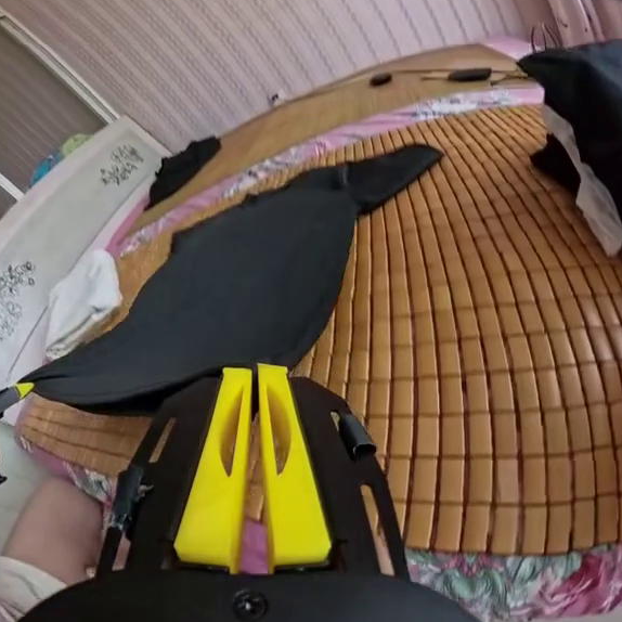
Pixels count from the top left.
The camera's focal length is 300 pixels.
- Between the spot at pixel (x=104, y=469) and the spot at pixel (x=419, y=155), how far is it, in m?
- around 0.85 m
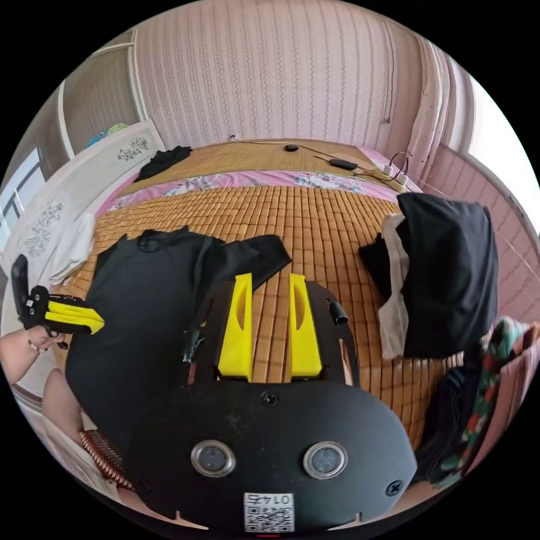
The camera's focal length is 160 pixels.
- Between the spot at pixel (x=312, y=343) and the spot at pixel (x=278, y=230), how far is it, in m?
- around 0.35 m
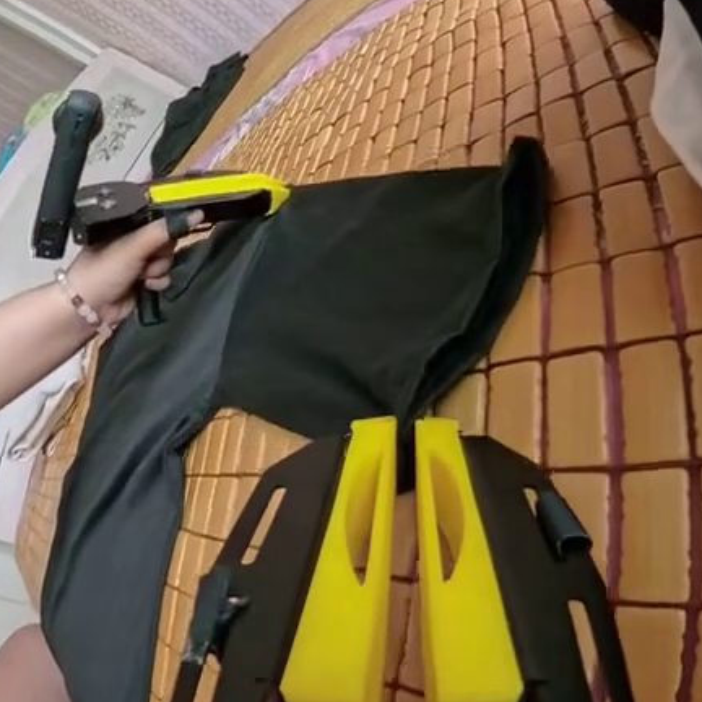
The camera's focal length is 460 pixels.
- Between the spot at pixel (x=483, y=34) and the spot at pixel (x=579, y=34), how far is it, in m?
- around 0.11 m
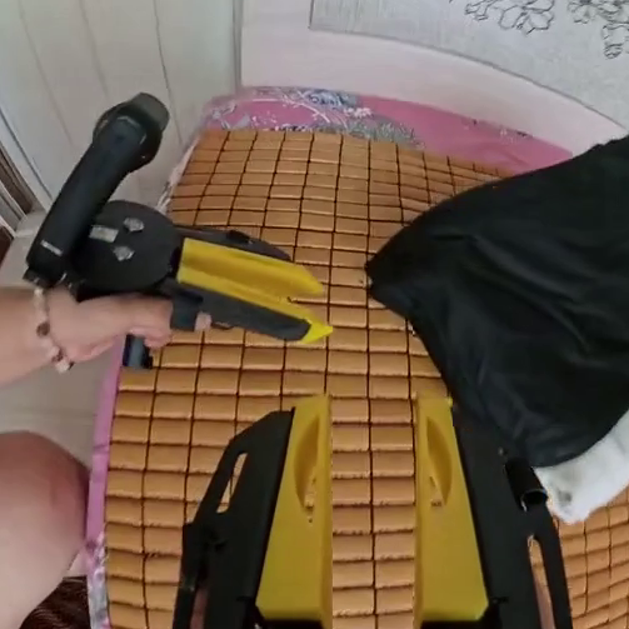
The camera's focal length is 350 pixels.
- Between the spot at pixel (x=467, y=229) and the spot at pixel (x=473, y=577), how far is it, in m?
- around 0.27 m
